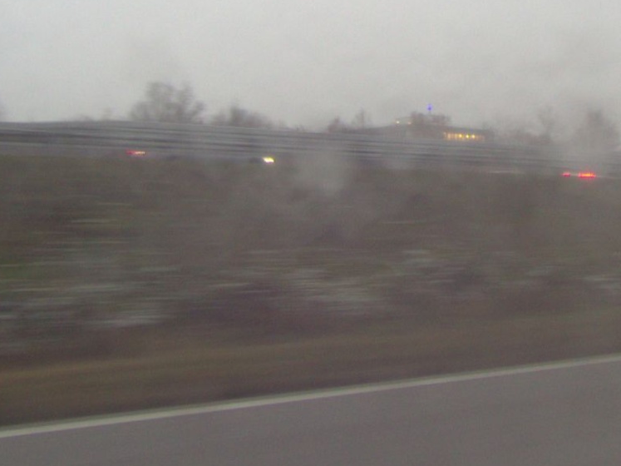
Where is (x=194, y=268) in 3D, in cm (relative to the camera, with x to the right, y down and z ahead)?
(-223, 64, 1605)

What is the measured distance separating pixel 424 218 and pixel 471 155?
4646 mm

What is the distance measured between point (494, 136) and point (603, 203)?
3.77 m

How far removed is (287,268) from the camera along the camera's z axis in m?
17.1

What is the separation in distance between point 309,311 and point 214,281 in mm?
4767

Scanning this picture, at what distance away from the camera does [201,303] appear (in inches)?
596

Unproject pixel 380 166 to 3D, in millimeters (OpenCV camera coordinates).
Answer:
(1840, -1678, 21444)

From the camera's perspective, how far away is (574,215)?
22.9m

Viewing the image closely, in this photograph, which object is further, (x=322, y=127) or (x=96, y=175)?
(x=322, y=127)

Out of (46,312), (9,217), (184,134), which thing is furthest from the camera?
(184,134)

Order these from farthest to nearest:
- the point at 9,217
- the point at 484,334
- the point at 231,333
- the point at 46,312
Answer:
the point at 9,217
the point at 46,312
the point at 231,333
the point at 484,334

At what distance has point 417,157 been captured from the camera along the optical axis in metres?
22.2

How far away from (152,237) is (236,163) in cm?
378

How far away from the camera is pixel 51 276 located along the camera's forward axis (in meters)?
14.6

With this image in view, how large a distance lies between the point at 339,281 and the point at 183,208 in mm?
3610

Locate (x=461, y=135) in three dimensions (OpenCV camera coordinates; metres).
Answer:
(4.40, -2.73, 23.54)

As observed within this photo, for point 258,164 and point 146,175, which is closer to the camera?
point 146,175

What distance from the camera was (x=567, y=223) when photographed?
22.5 meters

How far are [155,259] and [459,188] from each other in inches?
367

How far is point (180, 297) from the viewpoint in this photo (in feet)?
50.0

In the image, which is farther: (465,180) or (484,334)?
(465,180)

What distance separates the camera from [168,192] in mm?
17576

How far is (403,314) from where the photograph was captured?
40.8ft
